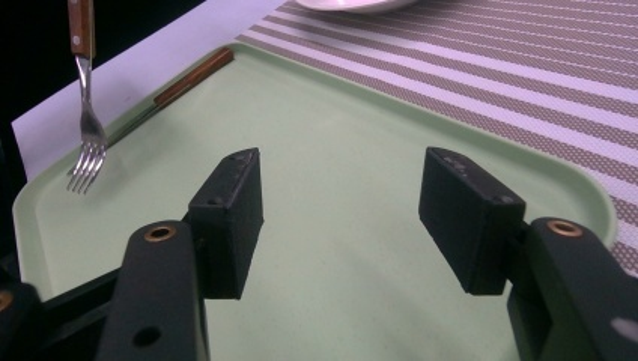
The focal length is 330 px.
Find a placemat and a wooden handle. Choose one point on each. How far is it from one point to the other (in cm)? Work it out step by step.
Placemat: at (521, 66), depth: about 23.0 cm
Wooden handle: at (221, 56), depth: about 35.1 cm
Gap in the image plane: about 25.4 cm
Depth gap = 35.1 - 23.0 = 12.1 cm
Distance = sqrt(gap in the image plane^2 + depth gap^2) = sqrt(25.4^2 + 12.1^2) = 28.1 cm
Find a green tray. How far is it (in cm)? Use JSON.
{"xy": [355, 297], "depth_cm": 16.2}
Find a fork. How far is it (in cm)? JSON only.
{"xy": [83, 173], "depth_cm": 28.8}
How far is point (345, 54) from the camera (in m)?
0.31
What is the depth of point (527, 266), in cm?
7.2
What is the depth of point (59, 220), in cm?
27.3
